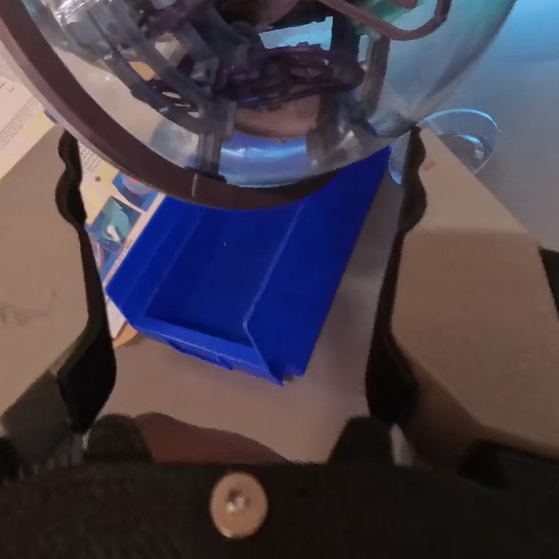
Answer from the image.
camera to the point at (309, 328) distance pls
17.7 inches

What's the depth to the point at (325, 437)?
16.4 inches

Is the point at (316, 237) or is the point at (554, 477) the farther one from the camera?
the point at (316, 237)

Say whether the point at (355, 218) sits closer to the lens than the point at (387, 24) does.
no

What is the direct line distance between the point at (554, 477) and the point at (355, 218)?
17.1 inches

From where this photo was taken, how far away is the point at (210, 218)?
23.6 inches

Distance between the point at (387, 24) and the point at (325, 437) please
14.3 inches

